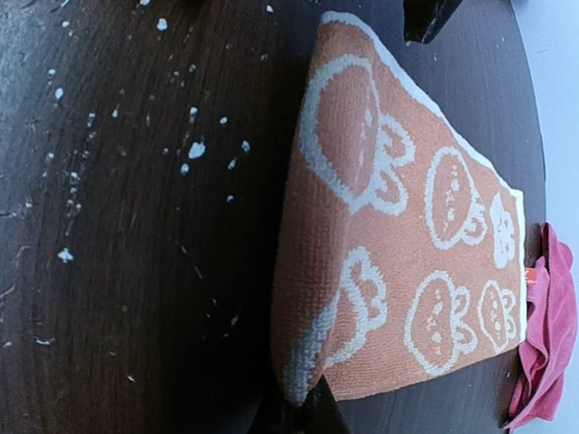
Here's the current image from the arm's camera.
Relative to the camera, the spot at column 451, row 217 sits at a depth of 14.5 centimeters.
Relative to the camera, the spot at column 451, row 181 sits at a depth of 14.7 centimeters.
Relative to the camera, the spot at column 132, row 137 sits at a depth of 7.4 centimeters.
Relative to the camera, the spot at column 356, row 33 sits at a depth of 9.4 centimeters.
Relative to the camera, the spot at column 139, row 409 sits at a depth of 7.0 centimeters.
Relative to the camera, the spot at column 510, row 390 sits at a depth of 28.6 centimeters.
